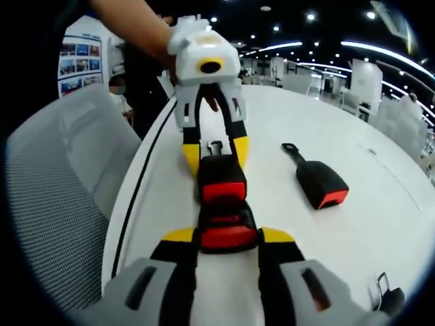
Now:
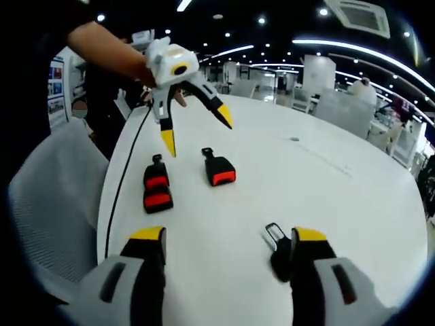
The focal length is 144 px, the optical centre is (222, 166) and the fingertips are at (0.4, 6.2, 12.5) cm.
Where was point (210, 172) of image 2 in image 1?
[317, 187]
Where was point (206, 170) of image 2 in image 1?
[299, 179]
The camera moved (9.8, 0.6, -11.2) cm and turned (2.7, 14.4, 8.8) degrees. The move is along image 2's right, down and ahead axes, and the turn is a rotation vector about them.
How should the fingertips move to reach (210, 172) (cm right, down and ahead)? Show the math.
In image 1: (317, 187)
Lens distortion: too large to triangulate
Estimated depth ≈ 26.5 cm
Right of the camera = (x − centre x) × depth / focal length = (210 − 222) × 26.5 / 144 = -2.2 cm
Down from the camera = (y − centre y) × depth / focal length = (172 − 166) × 26.5 / 144 = 1.1 cm
From the fingertips = (right, down, depth) − fingertips = (-2.2, 1.1, 26.5) − (0.4, 6.2, 12.5) = (-2.6, -5.1, 14.0) cm
Is that point where the fingertips would close? no
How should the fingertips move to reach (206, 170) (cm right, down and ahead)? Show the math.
In image 1: (299, 179)
Lens distortion: too large to triangulate
Estimated depth ≈ 28.3 cm
Right of the camera = (x − centre x) × depth / focal length = (206 − 222) × 28.3 / 144 = -3.1 cm
Down from the camera = (y − centre y) × depth / focal length = (170 − 166) × 28.3 / 144 = 0.8 cm
From the fingertips = (right, down, depth) − fingertips = (-3.1, 0.8, 28.3) − (0.4, 6.2, 12.5) = (-3.5, -5.4, 15.8) cm
Is that point where the fingertips would close? no
